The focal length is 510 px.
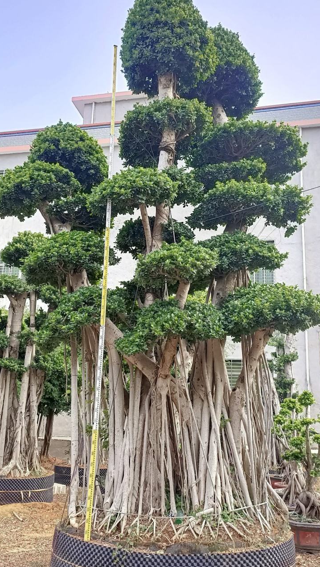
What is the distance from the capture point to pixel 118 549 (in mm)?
4159

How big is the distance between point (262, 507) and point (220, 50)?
522 cm

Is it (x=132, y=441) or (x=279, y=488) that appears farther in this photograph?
(x=279, y=488)

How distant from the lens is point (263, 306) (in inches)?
181

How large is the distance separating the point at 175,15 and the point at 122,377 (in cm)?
394

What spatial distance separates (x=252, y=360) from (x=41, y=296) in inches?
210

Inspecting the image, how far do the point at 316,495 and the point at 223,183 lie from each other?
12.8 ft

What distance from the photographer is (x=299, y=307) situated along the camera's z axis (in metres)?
4.56

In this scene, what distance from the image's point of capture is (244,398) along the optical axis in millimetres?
5345

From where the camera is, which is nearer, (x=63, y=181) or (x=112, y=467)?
(x=112, y=467)

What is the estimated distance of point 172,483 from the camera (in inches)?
191

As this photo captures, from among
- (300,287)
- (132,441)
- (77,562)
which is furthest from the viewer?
(300,287)

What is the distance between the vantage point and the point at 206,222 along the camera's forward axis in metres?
5.95

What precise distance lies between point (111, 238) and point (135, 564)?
9.18m

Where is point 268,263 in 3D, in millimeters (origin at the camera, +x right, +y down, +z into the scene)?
(1140, -209, 5373)

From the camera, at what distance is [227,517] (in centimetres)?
460

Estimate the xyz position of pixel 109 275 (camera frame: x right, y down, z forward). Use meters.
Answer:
(-1.37, -0.20, 14.00)

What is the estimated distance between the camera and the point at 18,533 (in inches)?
268

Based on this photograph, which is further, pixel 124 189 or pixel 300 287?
pixel 300 287

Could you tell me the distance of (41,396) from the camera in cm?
1068

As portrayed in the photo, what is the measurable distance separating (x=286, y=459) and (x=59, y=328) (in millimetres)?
3186

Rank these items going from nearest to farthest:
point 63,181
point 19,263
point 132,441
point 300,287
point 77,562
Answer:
point 77,562, point 132,441, point 63,181, point 19,263, point 300,287

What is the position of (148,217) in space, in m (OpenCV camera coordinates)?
(-0.13, -0.76, 5.89)
